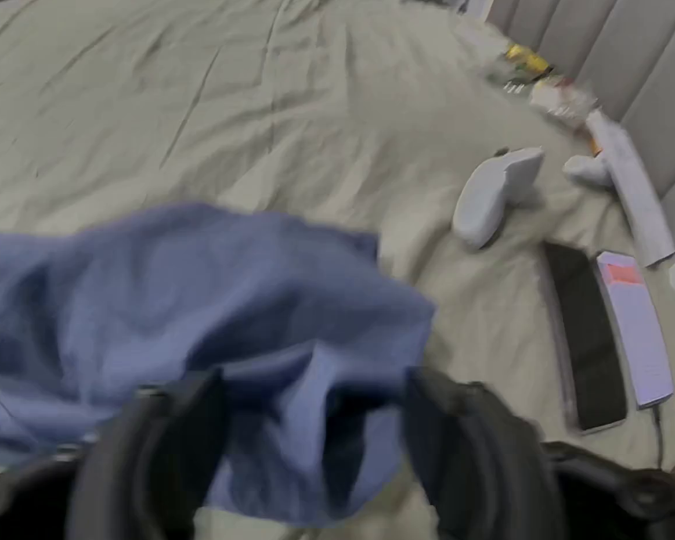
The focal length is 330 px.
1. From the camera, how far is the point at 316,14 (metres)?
0.445
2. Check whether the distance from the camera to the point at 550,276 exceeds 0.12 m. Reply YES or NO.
YES
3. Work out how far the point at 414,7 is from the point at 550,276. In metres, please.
0.791
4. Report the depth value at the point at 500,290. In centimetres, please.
21.8
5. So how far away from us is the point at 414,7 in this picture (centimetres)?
64.8
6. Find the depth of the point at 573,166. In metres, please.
0.335
